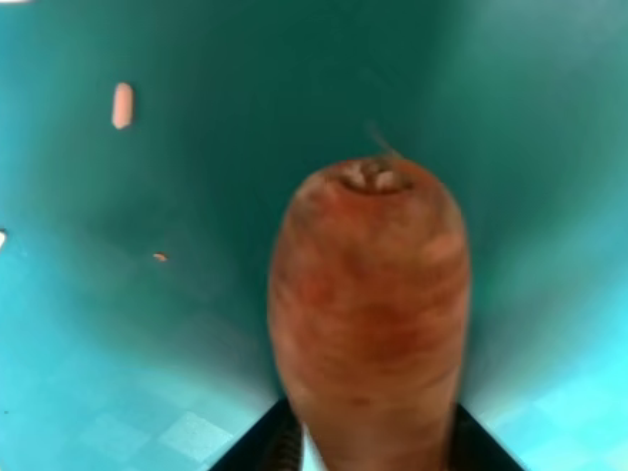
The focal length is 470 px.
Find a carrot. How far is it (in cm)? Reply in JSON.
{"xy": [371, 263], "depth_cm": 6.8}
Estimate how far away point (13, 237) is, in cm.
7.4
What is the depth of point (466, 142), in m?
0.07
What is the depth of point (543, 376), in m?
0.09
